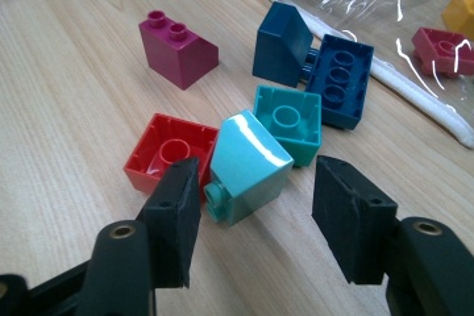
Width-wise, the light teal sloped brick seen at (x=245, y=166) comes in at 4 cm.
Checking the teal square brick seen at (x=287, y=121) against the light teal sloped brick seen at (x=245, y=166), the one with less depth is the light teal sloped brick.
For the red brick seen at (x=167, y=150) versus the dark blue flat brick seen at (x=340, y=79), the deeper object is the dark blue flat brick.
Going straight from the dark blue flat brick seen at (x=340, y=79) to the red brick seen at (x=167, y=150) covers 11 cm.
